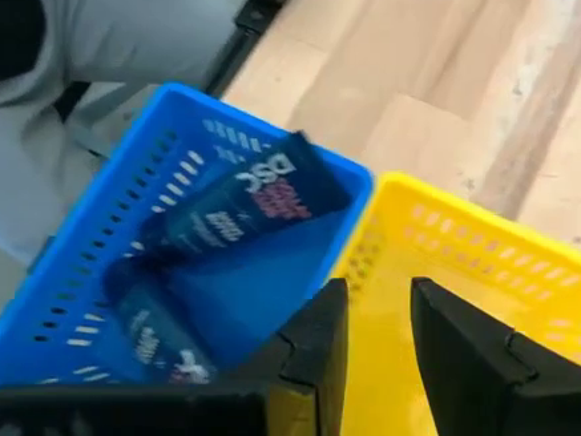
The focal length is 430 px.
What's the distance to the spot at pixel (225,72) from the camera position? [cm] 27.4 centimetres.
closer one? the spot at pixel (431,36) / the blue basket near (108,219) The blue basket near (108,219).
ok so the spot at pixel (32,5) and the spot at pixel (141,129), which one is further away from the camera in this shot The spot at pixel (32,5).
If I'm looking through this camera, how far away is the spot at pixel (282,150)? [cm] 18.1 centimetres.
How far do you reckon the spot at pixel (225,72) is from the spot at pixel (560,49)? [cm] 20.2 centimetres.
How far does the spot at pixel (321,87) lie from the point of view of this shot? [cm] 25.9 centimetres.
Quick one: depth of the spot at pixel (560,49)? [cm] 23.9 centimetres.
